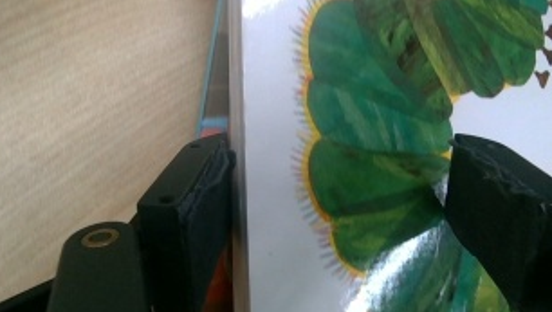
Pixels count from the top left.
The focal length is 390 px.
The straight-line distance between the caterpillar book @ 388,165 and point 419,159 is 0.9 cm.
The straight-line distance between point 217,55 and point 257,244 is 5.9 cm.
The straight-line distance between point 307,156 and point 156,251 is 3.5 cm.
